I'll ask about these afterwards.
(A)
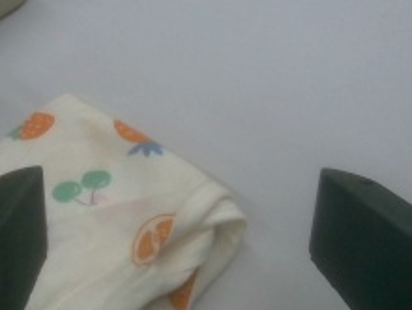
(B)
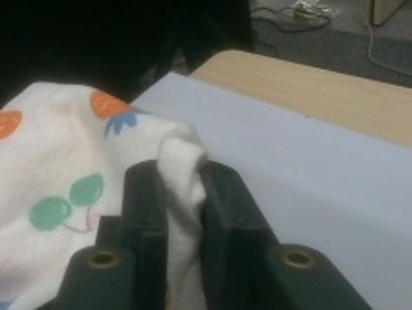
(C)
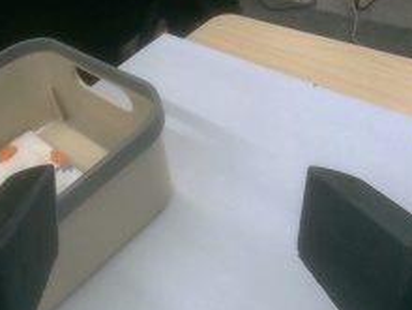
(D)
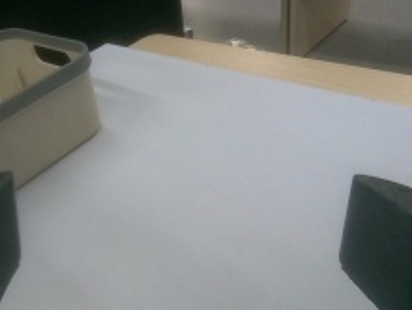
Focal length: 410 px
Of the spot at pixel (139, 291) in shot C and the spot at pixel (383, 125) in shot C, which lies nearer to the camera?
spot at pixel (139, 291) in shot C
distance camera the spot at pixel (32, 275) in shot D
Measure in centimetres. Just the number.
28.4
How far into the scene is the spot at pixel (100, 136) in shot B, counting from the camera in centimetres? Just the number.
14.4
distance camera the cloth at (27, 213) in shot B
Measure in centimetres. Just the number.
12.8
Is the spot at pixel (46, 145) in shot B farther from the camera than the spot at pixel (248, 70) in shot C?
no
